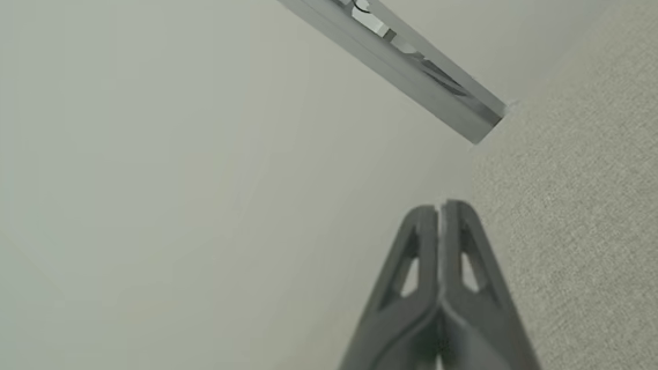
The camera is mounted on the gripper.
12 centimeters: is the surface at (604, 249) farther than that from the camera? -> Yes.
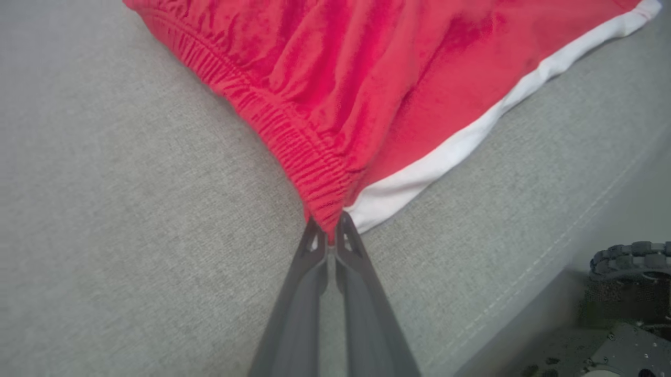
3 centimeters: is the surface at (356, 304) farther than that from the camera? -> Yes.
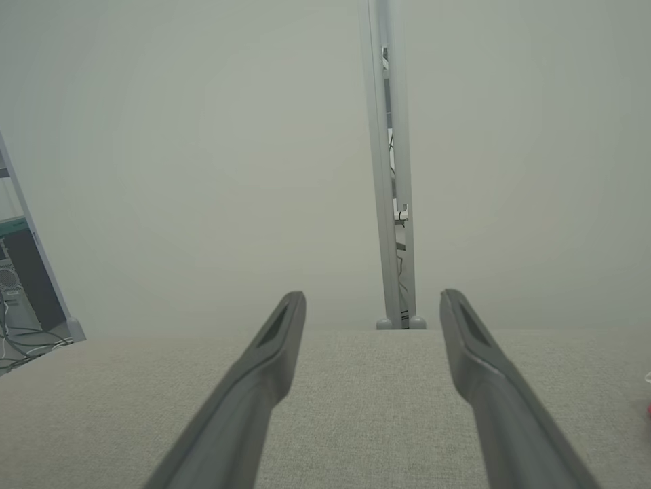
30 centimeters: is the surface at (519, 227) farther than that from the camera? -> Yes.
